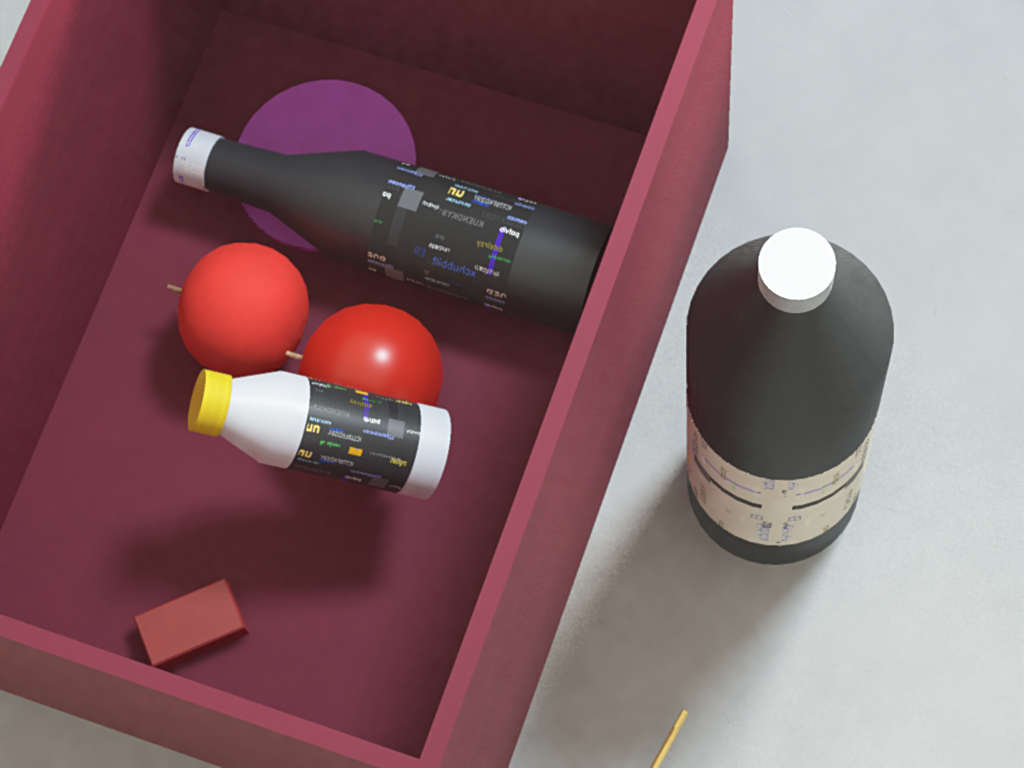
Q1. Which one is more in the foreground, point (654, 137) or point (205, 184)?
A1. Looks like point (654, 137).

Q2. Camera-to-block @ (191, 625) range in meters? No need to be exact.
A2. It's about 1.2 m away.

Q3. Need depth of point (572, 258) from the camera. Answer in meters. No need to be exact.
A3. About 1.2 m.

